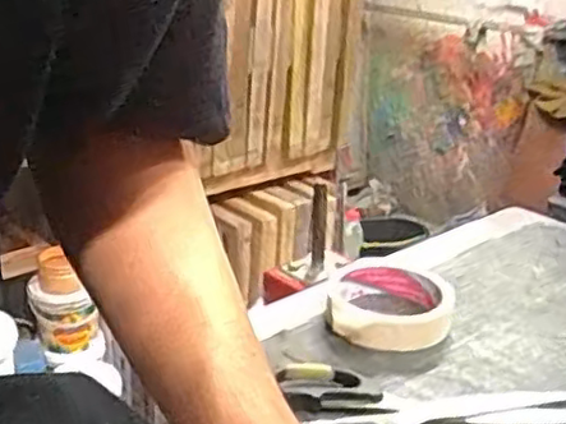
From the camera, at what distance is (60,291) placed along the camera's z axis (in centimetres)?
141.1

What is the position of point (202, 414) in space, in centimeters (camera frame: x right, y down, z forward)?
(-3.0, 7.6, 29.9)

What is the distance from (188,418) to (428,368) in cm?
27.8

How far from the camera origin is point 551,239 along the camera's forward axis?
29.44 inches

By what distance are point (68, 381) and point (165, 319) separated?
0.18 m

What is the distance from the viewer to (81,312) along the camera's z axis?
1.43m

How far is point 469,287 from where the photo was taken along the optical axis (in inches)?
26.22

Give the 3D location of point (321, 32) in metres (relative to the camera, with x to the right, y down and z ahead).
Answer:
(0.077, -0.365, 1.646)

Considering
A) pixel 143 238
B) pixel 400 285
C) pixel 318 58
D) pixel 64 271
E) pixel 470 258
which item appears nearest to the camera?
pixel 143 238

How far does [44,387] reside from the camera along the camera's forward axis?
468 mm

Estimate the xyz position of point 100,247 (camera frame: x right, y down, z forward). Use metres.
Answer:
(-0.084, 0.016, 0.365)

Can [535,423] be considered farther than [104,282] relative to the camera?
Yes

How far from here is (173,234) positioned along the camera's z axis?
361 mm

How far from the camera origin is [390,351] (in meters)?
0.56

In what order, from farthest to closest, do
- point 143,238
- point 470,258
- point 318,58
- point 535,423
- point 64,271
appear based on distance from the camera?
point 318,58, point 64,271, point 470,258, point 535,423, point 143,238

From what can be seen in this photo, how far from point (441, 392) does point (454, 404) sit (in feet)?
0.04

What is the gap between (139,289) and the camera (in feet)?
1.13

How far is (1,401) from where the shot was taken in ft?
1.47

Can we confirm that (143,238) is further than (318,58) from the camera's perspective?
No

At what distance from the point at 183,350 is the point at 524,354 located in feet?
1.09

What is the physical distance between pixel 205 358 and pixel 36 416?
184mm

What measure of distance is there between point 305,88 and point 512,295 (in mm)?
1069

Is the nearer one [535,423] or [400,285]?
[535,423]
